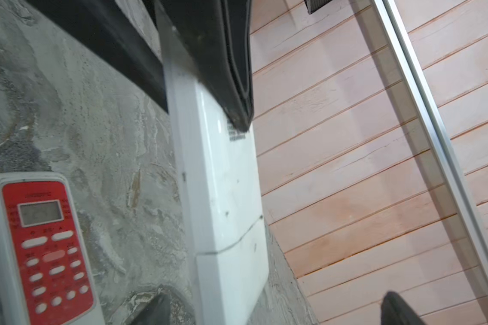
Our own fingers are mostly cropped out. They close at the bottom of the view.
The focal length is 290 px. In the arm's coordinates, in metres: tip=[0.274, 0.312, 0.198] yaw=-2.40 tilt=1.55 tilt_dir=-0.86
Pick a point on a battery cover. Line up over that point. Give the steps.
Battery cover: pixel (235, 289)
Going straight down, the gripper lands: below the picture
Gap right in the picture ≈ -0.001 m
Gap up in the picture ≈ 0.013 m
Picture right, in the arm's axes = (cos(yaw), sin(yaw)) = (cos(-2.40), sin(-2.40)) = (-0.737, -0.675)
Picture up, in the arm's axes = (-sin(yaw), cos(yaw)) = (0.675, -0.737)
Move = gap right × picture right + gap up × picture up = -0.001 × (-0.737, -0.675) + 0.013 × (0.675, -0.737) = (0.010, -0.009) m
Goal = tip + move = (0.274, 0.312) + (0.010, -0.009) = (0.284, 0.303) m
Length of the move = √(0.010² + (-0.009)²) = 0.013 m
Lined up before the move (within 0.02 m)? 0.013 < 0.02, so yes
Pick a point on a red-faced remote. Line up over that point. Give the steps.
Red-faced remote: pixel (43, 258)
Going straight down, the gripper lands: below the picture
Gap right in the picture ≈ -0.026 m
Gap up in the picture ≈ 0.080 m
Picture right, in the arm's axes = (cos(yaw), sin(yaw)) = (cos(-2.40), sin(-2.40)) = (-0.737, -0.675)
Picture up, in the arm's axes = (-sin(yaw), cos(yaw)) = (0.675, -0.737)
Move = gap right × picture right + gap up × picture up = -0.026 × (-0.737, -0.675) + 0.080 × (0.675, -0.737) = (0.073, -0.041) m
Goal = tip + move = (0.274, 0.312) + (0.073, -0.041) = (0.347, 0.271) m
Length of the move = √(0.073² + (-0.041)²) = 0.084 m
Lined up before the move (within 0.02 m)? 0.084 ≥ 0.02, so no
